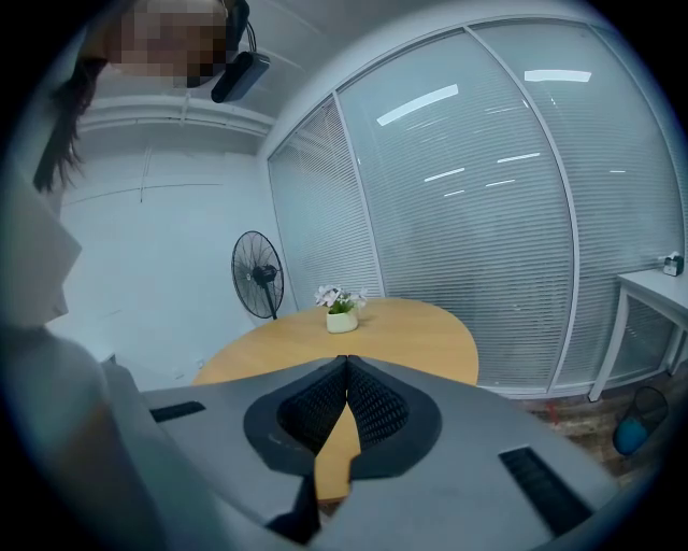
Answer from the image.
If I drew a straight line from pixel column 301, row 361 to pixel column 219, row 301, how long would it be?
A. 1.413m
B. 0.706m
A.
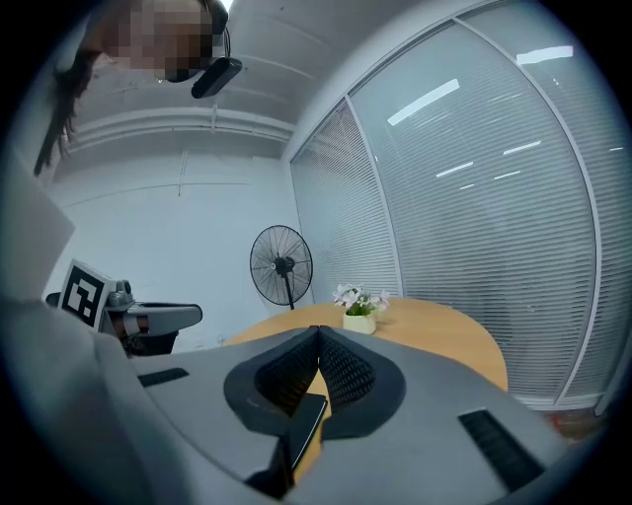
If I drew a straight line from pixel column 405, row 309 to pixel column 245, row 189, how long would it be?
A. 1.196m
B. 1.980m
B.
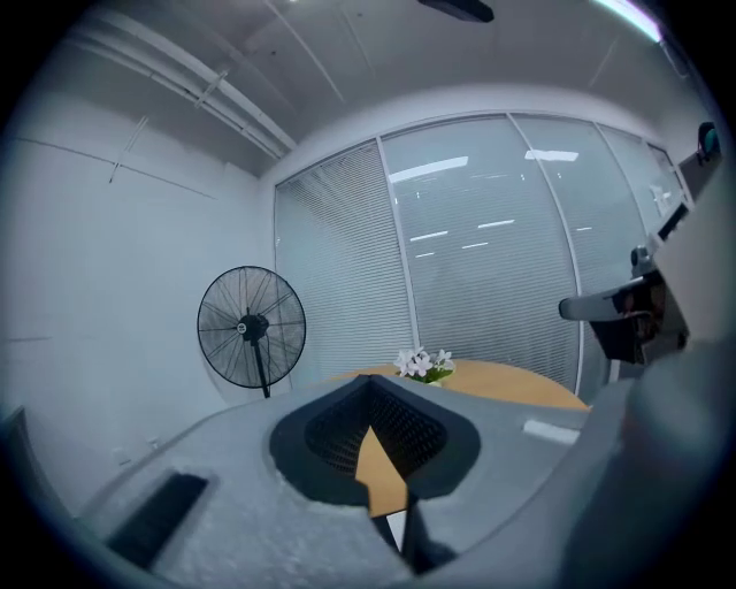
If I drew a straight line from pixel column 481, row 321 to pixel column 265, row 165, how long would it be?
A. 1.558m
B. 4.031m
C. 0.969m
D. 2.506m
D.
